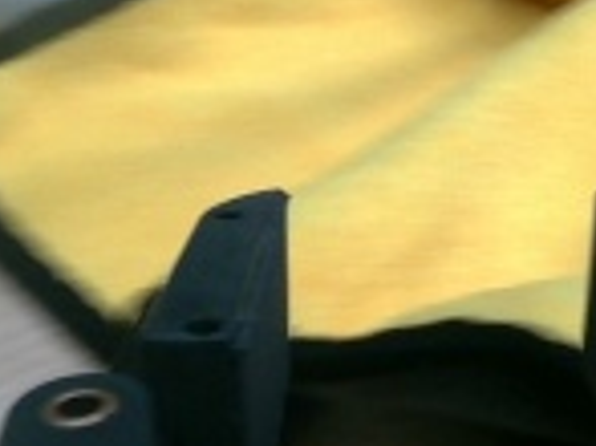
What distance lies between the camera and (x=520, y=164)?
216mm

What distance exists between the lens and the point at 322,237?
197 mm

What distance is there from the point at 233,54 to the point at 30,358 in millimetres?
113

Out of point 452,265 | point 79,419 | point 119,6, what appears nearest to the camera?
point 79,419

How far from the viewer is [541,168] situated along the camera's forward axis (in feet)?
0.711

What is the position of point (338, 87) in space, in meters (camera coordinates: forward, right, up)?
(0.263, 0.012, 0.041)

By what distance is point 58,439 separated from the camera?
6.5 cm

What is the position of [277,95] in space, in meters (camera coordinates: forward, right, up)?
(0.258, -0.006, 0.037)

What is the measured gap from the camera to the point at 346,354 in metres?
0.144

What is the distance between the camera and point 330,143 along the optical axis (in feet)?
0.809

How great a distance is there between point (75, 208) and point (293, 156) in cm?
5.9

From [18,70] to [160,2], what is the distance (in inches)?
1.77

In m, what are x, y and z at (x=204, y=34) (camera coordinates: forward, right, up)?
(0.264, -0.027, 0.056)

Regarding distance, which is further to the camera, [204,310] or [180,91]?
[180,91]

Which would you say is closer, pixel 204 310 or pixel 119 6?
pixel 204 310

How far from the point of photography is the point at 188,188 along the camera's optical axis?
0.754 feet

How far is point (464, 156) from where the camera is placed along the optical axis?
214 millimetres

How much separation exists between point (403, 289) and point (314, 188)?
3.3 cm

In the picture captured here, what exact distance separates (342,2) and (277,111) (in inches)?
2.10

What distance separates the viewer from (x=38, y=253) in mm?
211

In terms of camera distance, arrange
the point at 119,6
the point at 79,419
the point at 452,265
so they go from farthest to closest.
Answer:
the point at 119,6
the point at 452,265
the point at 79,419

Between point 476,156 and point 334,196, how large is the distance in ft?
0.127

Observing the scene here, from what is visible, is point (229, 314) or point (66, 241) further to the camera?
point (66, 241)
